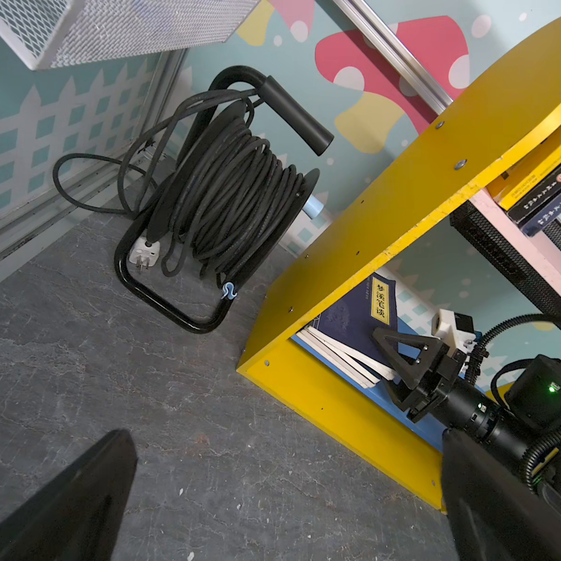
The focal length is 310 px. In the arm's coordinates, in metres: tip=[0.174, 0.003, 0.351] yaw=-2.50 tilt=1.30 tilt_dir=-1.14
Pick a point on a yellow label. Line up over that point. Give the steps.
Yellow label: at (380, 289)
Going straight down, the gripper lands at: (69, 545)
Gap right in the picture: about 0.288 m
Gap up in the picture: about 0.297 m
Picture right, in the arm's axes = (cos(yaw), sin(yaw)) = (cos(-2.50), sin(-2.50)) = (-0.801, -0.598)
Picture up, in the arm's axes = (-sin(yaw), cos(yaw)) = (0.598, -0.801)
Move = gap right * picture right + gap up * picture up = 0.288 * (-0.801, -0.598) + 0.297 * (0.598, -0.801) = (-0.053, -0.410) m
Goal = tip + move = (0.174, 0.003) + (-0.053, -0.410) = (0.121, -0.407) m
Length of the move = sqrt((-0.053)^2 + (-0.410)^2) = 0.413 m
Already lined up (within 0.02 m)? 0.413 >= 0.02, so no
